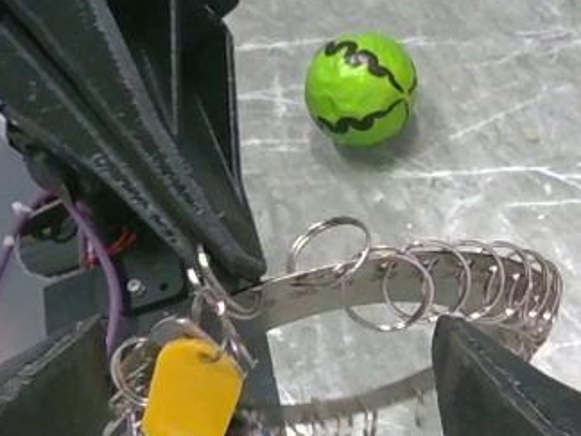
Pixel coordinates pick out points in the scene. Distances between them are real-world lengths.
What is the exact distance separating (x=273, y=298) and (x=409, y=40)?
0.47 meters

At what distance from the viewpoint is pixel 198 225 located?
0.538 ft

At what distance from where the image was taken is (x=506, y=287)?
0.595 feet

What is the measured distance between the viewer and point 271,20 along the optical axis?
0.65 m

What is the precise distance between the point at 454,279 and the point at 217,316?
61 mm

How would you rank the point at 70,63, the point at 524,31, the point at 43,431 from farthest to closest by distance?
the point at 524,31
the point at 70,63
the point at 43,431

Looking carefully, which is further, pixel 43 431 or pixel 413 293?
pixel 413 293

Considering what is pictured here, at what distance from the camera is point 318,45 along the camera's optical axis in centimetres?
62.2

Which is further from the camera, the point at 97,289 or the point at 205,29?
the point at 97,289

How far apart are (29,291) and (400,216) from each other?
29.7 cm

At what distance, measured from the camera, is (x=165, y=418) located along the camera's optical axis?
0.599 ft

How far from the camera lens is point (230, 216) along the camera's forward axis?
0.17m

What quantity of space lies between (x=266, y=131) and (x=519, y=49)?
0.21 metres

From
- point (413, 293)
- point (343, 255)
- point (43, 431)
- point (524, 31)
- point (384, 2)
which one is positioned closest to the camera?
point (43, 431)

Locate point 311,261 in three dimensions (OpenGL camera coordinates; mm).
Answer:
(15, -32, -512)

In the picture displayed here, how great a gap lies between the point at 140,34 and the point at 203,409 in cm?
9.9

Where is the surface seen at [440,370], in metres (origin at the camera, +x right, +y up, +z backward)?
(0.031, -0.032, -0.146)

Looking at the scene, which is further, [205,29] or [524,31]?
[524,31]

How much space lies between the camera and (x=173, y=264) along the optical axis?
52.9 centimetres

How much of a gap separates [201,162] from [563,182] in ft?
1.25

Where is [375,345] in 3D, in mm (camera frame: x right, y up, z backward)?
(56, -85, -466)

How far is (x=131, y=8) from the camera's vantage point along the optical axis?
18.9 cm

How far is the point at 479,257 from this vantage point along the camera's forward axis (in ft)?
0.57
